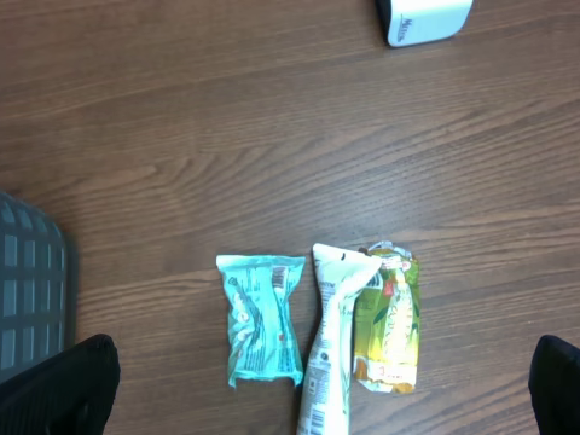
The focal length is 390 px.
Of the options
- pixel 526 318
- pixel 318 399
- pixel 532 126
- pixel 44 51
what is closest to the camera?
pixel 318 399

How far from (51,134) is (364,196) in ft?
1.159

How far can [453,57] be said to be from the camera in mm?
443

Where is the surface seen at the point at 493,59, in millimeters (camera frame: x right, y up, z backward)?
(238, 184, -440)

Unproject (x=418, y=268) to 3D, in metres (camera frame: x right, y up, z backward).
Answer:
(0.135, -0.054, -0.403)

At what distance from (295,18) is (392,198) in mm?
242

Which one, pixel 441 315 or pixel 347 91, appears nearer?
pixel 441 315

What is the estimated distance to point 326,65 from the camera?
44.9 centimetres

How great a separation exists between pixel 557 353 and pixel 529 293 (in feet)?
1.232

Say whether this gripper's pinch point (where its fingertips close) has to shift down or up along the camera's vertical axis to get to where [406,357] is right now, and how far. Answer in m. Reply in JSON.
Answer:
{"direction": "down", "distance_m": 0.094}

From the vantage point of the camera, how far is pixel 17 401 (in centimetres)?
6.8

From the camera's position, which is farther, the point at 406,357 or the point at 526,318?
the point at 526,318

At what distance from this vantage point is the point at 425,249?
1.334 feet

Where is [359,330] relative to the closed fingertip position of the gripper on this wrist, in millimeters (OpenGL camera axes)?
(59, -70, -264)

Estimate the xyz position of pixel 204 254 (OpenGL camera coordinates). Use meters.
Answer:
(-0.088, -0.039, -0.419)

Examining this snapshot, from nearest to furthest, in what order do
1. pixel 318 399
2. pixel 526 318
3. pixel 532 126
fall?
pixel 318 399 → pixel 526 318 → pixel 532 126

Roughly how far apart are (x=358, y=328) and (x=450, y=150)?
220mm

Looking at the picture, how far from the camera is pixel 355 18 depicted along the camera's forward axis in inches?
18.01

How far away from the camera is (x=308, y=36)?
17.99 inches

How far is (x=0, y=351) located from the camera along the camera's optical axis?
0.948ft

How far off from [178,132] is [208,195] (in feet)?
0.264

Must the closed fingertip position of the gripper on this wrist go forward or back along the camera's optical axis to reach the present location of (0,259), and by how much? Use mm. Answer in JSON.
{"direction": "forward", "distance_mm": 198}

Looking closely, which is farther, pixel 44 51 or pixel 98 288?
pixel 44 51

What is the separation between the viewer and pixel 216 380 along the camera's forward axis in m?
0.396

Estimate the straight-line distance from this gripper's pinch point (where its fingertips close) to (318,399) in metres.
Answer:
0.278

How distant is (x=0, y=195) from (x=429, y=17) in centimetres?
43.2

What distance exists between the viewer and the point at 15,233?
1.025ft
